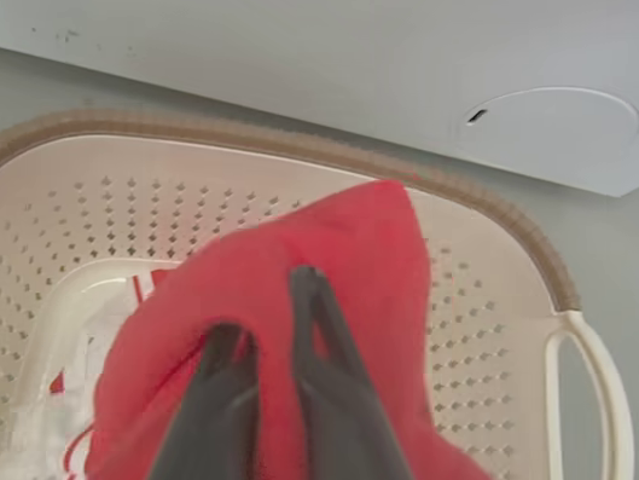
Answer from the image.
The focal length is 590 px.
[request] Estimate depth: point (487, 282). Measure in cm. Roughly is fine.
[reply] 34 cm.
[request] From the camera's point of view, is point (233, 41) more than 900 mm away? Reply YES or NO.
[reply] NO.
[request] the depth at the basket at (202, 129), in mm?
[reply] 280 mm.
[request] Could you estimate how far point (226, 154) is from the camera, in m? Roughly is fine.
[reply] 0.29 m.
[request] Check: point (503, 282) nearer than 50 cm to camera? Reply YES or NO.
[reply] YES.
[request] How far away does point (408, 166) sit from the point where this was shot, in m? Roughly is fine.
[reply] 0.30 m.
